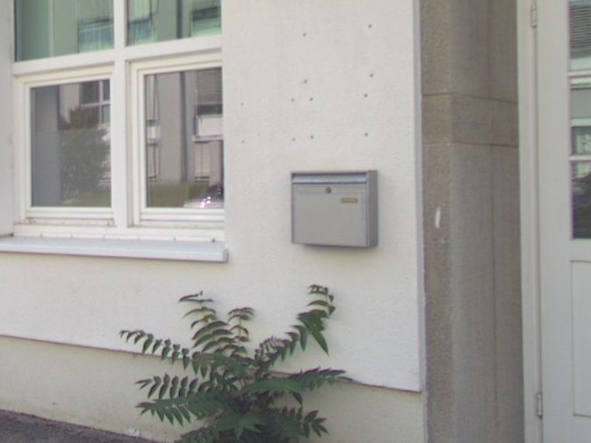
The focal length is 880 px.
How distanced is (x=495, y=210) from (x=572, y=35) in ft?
2.97

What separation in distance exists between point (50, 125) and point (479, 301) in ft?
9.76

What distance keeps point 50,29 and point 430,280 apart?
3049 mm

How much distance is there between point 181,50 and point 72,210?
1.19 metres

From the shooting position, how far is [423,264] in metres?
3.95

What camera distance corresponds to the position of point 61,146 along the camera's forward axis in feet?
18.8

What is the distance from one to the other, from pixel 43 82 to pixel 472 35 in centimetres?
260

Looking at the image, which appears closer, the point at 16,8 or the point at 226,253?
the point at 226,253

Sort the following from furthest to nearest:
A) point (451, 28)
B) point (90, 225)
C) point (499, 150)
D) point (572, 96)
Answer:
point (90, 225)
point (572, 96)
point (499, 150)
point (451, 28)

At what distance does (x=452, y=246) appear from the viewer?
13.0 ft

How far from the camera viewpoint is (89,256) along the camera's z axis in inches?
185

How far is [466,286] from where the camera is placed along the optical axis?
3973 millimetres

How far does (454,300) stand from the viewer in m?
3.99

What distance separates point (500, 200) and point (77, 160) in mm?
2402

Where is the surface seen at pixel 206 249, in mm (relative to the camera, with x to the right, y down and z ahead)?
(-468, 147, 4646)

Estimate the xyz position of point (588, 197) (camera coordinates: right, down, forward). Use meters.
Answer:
(1.29, -0.12, 4.52)

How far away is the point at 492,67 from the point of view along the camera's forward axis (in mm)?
4193

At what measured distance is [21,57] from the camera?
17.6 ft

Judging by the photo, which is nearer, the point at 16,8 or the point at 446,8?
the point at 446,8

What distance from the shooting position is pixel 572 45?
4489 mm

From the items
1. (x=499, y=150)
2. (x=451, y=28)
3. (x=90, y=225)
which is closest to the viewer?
(x=451, y=28)

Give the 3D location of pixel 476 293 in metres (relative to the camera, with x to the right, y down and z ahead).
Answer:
(0.72, 0.29, 4.04)

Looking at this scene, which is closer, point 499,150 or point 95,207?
point 499,150
